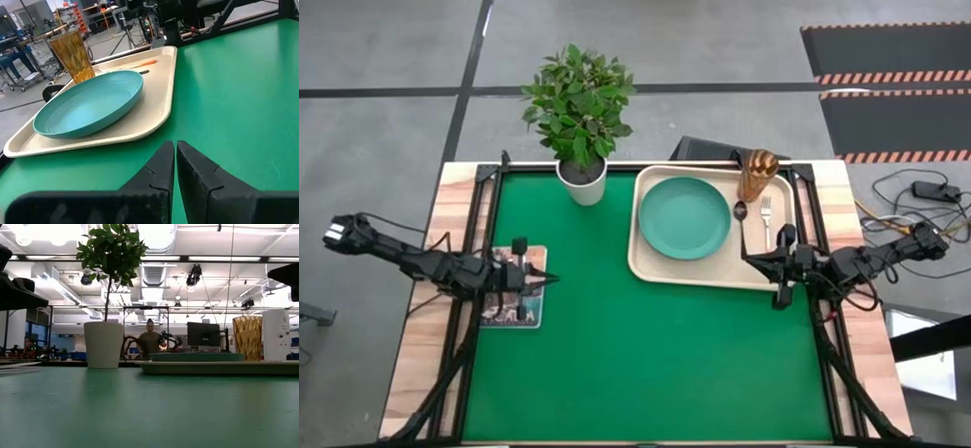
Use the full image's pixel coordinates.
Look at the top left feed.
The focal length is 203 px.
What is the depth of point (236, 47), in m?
0.661
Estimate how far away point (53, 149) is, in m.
0.381
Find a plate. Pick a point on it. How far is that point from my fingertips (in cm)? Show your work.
Where the fingertips would meet: at (175, 149), depth ≈ 11.0 cm
Plate: at (90, 102), depth ≈ 56.1 cm
Forward = object depth - fingertip depth = 56.1 - 11.0 = 45.1 cm
Right of the fingertips ≈ -19.5 cm
Down from the fingertips ≈ -5.2 cm
Straight-line distance = √(forward² + right² + down²) = √(45.1² + (-19.5)² + (-5.2)²) = 49.4 cm
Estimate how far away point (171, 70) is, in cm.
54.8
